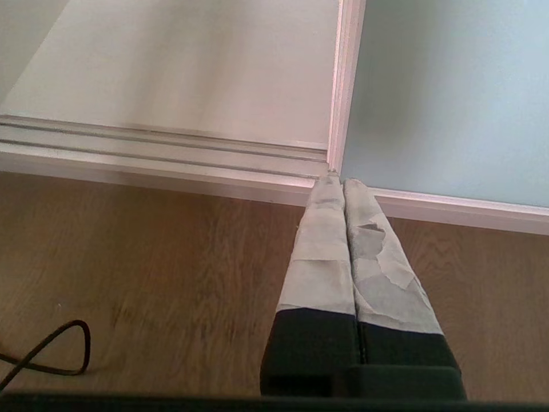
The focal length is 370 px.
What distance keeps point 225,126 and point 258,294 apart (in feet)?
1.164

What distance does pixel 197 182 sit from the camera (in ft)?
2.548

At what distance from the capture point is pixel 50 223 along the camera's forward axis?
0.799 m

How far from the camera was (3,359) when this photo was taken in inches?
26.99

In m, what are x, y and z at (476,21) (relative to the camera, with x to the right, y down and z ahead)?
(0.203, -0.185, 0.352)

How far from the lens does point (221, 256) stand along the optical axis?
0.741m

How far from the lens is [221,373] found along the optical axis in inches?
25.56

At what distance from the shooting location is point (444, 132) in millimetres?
514

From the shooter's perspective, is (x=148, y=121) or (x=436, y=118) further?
(x=148, y=121)

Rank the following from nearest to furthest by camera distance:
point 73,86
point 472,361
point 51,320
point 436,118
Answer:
point 436,118
point 472,361
point 51,320
point 73,86

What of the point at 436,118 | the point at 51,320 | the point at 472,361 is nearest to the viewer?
the point at 436,118

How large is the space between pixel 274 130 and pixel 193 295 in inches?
14.47

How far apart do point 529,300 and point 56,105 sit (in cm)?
104.8

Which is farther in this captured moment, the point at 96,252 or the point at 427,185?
the point at 96,252

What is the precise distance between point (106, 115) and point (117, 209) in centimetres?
20.6

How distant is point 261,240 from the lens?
2.458 feet

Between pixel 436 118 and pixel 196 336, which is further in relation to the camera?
pixel 196 336

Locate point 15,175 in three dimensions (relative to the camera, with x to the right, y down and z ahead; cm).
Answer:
(-56.9, -6.7, 85.6)

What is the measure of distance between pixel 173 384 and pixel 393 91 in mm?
590

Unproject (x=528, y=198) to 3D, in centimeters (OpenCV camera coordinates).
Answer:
(46.4, -1.4, 63.3)

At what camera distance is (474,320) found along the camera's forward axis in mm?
632

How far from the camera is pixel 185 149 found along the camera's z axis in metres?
0.777

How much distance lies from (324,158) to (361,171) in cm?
11.2
